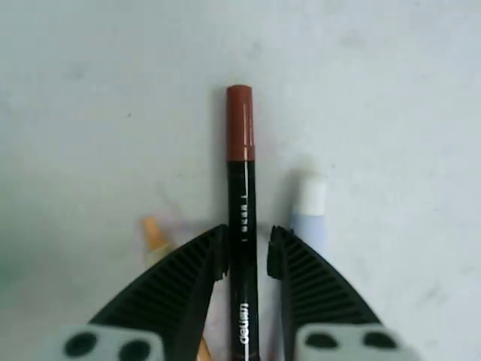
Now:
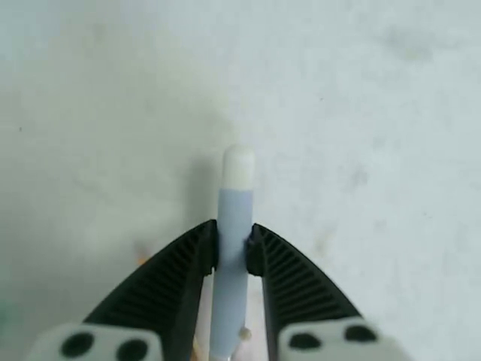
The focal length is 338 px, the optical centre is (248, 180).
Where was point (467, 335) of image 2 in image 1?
out of view
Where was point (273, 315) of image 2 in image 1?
on the gripper
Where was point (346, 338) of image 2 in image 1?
on the gripper
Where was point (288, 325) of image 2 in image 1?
on the gripper
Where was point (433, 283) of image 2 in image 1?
out of view
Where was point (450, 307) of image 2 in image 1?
out of view
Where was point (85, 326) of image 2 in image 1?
on the gripper
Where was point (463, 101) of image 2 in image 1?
out of view
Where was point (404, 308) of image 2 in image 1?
out of view
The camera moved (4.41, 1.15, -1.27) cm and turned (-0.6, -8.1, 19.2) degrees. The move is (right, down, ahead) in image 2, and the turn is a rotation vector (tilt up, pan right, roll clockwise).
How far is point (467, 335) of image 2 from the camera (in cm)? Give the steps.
In image 1: out of view, so can't triangulate
Depth by eye ≈ 15.9 cm
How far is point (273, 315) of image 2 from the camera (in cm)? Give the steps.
In image 1: it moves with the camera, so can't triangulate
Depth by eye ≈ 8.6 cm
